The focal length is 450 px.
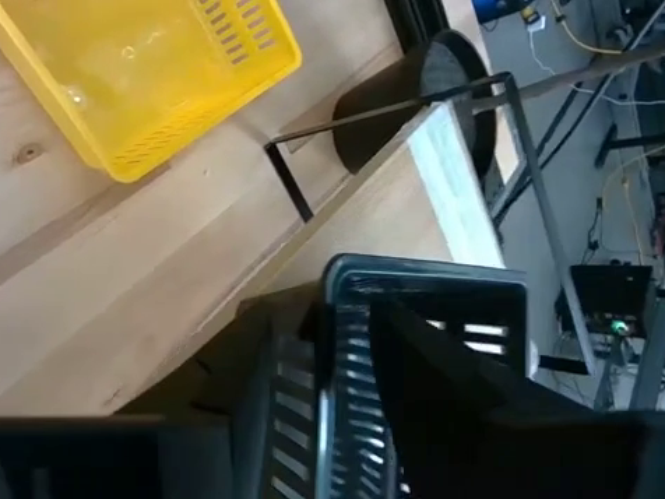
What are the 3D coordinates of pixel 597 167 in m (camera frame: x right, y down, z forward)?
(2.113, -0.663, 3.883)

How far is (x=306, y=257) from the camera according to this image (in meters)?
0.169

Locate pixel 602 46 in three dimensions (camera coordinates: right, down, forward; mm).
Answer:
(2106, -1589, 3782)

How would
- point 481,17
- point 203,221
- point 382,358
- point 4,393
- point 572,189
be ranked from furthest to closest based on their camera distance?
1. point 572,189
2. point 481,17
3. point 203,221
4. point 4,393
5. point 382,358

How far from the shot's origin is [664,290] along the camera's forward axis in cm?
347.0

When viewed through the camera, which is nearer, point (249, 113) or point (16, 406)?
point (16, 406)

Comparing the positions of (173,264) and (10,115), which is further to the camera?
(173,264)

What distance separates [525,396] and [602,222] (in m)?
4.473

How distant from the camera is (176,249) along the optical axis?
0.286 metres

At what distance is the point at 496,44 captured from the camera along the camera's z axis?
2606mm

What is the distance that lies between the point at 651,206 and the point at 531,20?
211.7cm

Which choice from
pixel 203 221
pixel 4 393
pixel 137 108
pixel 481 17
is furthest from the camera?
pixel 481 17

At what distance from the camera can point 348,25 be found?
1.353ft

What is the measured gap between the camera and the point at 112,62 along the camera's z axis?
0.839ft

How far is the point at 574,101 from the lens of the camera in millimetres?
3482

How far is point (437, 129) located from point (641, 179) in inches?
186.15

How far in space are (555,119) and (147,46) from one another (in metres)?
3.431

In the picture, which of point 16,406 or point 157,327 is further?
point 157,327

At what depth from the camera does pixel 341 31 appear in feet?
1.332

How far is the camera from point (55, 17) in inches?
9.16

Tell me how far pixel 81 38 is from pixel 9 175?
88mm

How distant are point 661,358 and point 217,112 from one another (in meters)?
3.277

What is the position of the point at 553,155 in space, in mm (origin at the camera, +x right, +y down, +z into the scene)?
(1465, -625, 3201)
